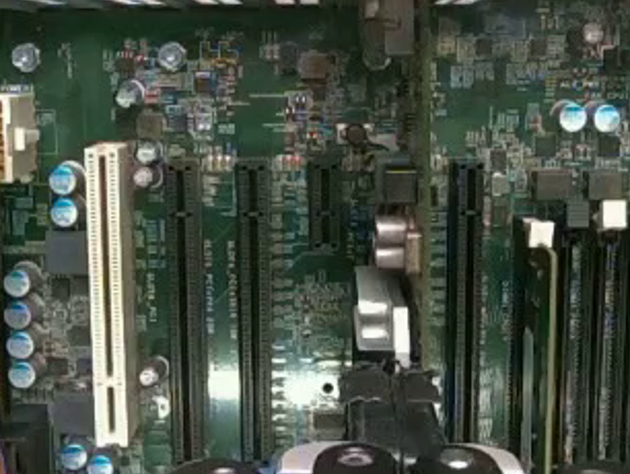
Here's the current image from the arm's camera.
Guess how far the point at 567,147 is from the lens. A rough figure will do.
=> 234mm
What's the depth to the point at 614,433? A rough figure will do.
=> 250mm
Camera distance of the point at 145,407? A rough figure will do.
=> 250mm
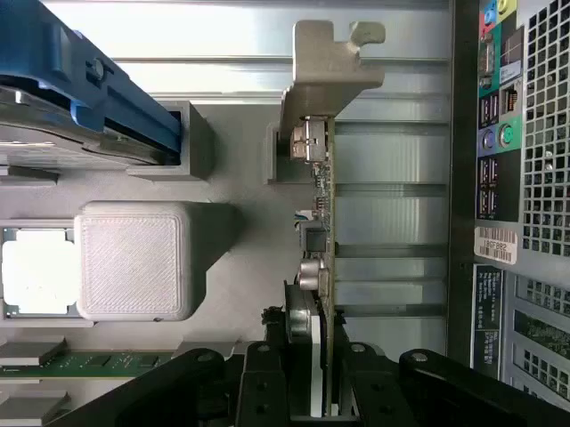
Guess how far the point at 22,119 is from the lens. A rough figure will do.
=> 87mm
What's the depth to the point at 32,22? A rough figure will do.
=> 69mm
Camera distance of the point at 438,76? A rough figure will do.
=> 221mm
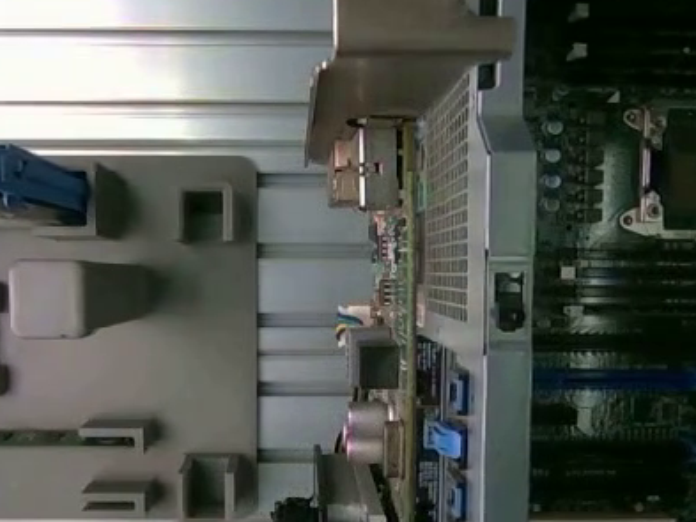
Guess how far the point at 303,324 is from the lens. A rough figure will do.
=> 401mm
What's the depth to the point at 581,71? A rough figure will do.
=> 391mm
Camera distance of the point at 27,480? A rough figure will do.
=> 383mm
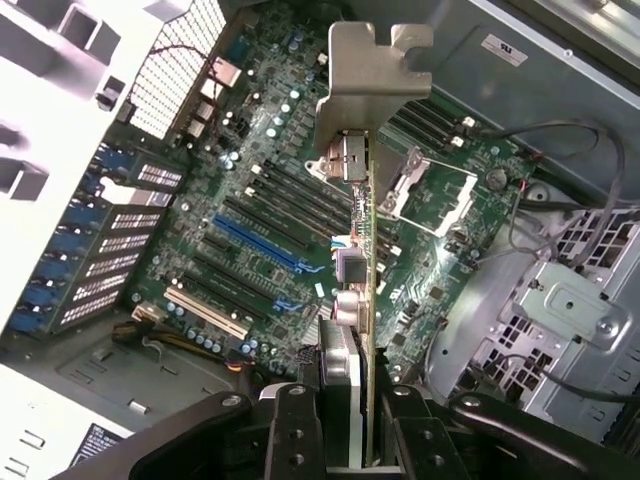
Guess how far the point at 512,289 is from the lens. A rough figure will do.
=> 404mm
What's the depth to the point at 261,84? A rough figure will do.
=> 368mm
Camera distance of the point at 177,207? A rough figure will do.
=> 375mm
